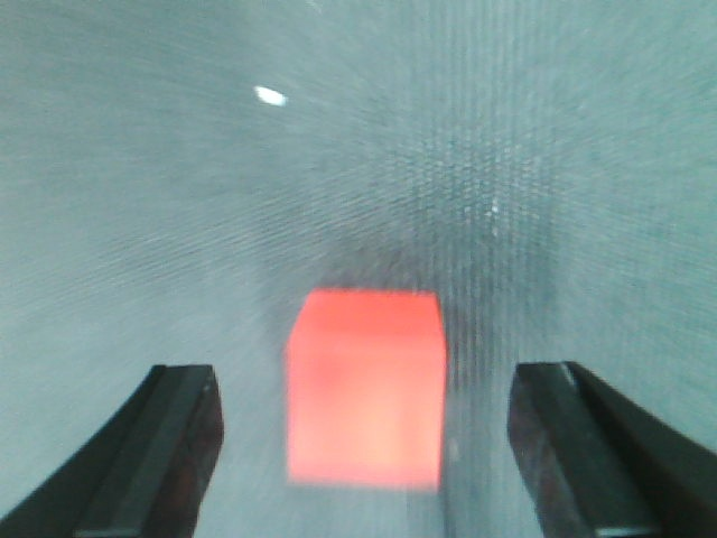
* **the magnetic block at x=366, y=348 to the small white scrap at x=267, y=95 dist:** 7 centimeters.
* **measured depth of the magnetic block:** 14 centimeters.
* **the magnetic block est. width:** 4 centimeters.
